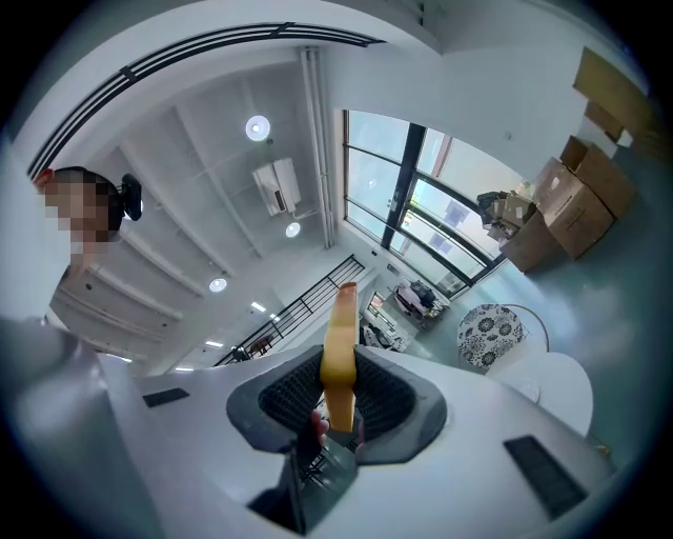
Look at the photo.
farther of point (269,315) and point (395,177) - point (269,315)
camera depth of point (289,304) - 5.3 m
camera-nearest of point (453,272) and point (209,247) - point (453,272)
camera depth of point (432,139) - 2.0 m
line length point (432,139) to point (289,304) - 5.8 m
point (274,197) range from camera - 3.5 m
